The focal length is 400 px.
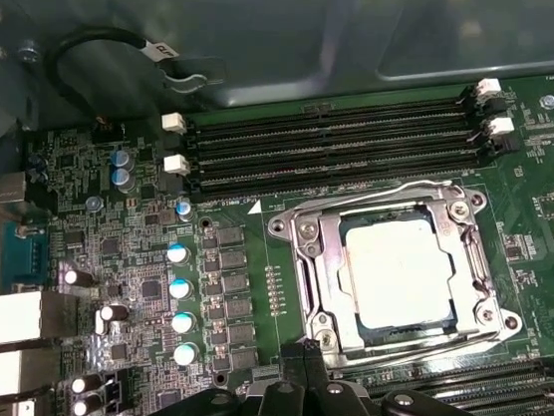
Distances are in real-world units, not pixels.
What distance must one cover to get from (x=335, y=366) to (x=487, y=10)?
15.6 centimetres

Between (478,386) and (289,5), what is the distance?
16.7cm

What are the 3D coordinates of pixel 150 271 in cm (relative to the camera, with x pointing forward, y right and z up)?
(17.3, -5.5, -2.8)

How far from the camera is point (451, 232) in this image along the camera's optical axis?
0.570 ft

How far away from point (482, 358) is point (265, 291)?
96 mm

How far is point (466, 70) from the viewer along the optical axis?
0.196 meters

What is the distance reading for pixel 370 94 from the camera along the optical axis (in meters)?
0.199

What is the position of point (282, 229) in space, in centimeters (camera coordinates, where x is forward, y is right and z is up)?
(17.9, 0.2, -1.0)

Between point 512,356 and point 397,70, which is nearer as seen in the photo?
point 512,356

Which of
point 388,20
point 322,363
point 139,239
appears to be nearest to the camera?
point 322,363

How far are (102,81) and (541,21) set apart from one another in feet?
0.616

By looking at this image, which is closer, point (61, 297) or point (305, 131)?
point (61, 297)

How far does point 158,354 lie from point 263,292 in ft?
0.165

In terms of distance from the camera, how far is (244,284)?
0.544 feet

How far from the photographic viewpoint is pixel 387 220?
17.7 centimetres

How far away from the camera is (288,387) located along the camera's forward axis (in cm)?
11.0

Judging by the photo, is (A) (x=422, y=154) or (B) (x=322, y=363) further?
(A) (x=422, y=154)

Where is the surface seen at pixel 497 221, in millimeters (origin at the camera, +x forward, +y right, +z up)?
(183, 103, -6)

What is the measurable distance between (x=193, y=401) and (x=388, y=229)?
10.6 centimetres

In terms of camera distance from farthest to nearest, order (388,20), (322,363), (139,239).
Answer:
(139,239) → (388,20) → (322,363)

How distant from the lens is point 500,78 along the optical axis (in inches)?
8.06

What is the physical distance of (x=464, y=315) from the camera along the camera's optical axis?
164mm

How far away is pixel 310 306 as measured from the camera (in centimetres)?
16.7
